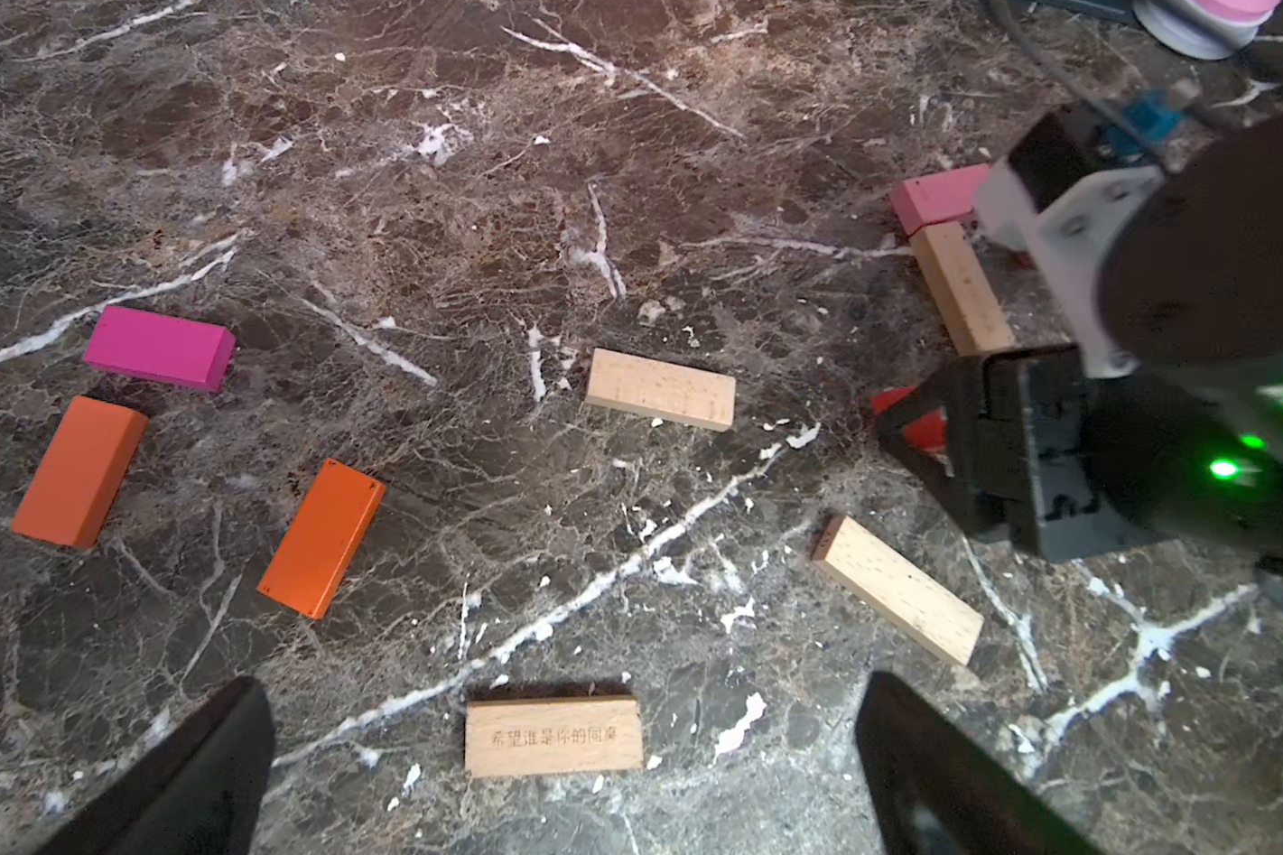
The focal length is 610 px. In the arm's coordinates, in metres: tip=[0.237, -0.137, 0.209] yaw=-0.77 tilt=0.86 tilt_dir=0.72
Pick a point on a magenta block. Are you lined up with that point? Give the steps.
Magenta block: pixel (160, 348)
Going straight down, the gripper lands at: (516, 653)
Offset right in the image ≈ -0.176 m
Offset up in the image ≈ 0.129 m
Image right, in the arm's axes = (cos(yaw), sin(yaw)) = (cos(-0.77), sin(-0.77)) = (0.718, -0.696)
Image up, in the arm's axes = (-sin(yaw), cos(yaw)) = (0.696, 0.718)
Move = offset right · image right + offset up · image up = -0.176 · (0.718, -0.696) + 0.129 · (0.696, 0.718) = (-0.037, 0.215) m
New position = tip + move = (0.237, -0.137) + (-0.037, 0.215) = (0.200, 0.078) m
Distance to move = √((-0.037)² + 0.215²) = 0.218 m
Lined up (within 0.02 m)? 0.218 ≥ 0.02, so no
